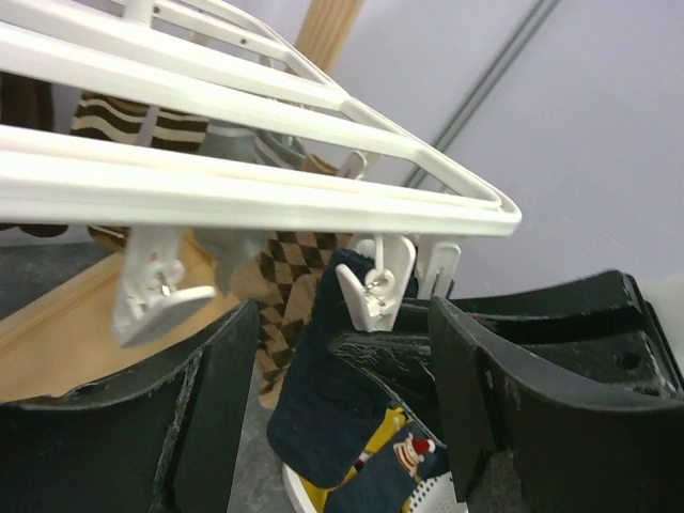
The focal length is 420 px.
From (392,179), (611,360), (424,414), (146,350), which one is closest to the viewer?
(611,360)

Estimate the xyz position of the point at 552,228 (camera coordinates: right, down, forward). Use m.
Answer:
(0.367, -0.054, 0.750)

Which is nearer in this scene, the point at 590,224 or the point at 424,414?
the point at 424,414

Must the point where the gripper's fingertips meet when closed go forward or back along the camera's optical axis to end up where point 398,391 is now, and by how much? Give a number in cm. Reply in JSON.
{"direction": "forward", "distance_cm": 4.2}

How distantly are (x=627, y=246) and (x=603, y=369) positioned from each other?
0.621m

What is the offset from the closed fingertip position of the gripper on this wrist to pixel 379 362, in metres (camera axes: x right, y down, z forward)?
(0.016, 0.027, 0.033)

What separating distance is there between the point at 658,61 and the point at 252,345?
2.480 feet

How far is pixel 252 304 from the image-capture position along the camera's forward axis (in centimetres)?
14.4

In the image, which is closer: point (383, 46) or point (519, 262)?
point (383, 46)

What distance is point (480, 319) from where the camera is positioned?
0.183 m

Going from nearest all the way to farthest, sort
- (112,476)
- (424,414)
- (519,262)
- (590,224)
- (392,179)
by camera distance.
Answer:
(112,476)
(424,414)
(590,224)
(519,262)
(392,179)

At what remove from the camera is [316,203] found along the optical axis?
0.119 m

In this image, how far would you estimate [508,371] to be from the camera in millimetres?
83

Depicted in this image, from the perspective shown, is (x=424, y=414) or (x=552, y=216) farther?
(x=552, y=216)

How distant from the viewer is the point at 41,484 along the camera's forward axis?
0.050m

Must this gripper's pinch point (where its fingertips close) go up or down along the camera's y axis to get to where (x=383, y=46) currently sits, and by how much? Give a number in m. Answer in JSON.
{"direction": "up", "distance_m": 0.360}

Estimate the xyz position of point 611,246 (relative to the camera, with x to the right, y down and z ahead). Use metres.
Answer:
(0.431, -0.020, 0.677)

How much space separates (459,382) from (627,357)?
0.084 meters

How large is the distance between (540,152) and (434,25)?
291mm

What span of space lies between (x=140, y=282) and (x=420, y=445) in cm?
66.7

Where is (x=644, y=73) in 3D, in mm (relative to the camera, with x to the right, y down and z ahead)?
(450, -281, 628)

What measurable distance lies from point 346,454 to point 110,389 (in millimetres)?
195

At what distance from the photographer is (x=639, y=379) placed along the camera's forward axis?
0.144 m

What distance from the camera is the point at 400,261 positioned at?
0.161 meters

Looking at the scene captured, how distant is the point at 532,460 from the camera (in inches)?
2.60

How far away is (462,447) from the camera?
0.350 feet

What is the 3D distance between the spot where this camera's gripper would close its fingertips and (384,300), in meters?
0.028
